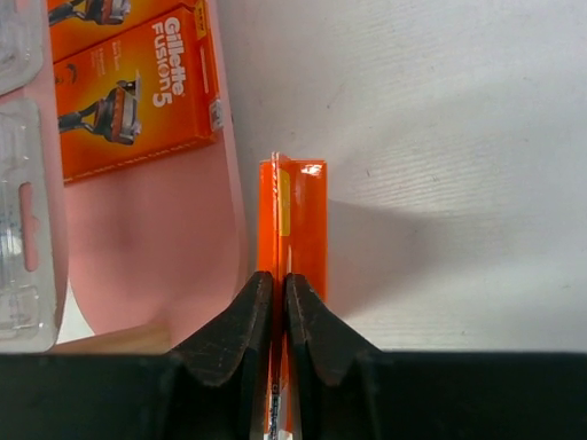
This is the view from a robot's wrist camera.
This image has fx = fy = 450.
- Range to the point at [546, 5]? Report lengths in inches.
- 10.9 inches.
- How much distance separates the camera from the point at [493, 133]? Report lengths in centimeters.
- 28.7 centimeters.
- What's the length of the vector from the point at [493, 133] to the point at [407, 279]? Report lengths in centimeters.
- 10.8 centimeters.
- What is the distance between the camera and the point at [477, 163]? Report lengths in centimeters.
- 29.0 centimeters.
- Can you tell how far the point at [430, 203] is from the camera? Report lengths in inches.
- 11.8 inches.
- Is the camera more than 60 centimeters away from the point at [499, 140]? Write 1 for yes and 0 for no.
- 0
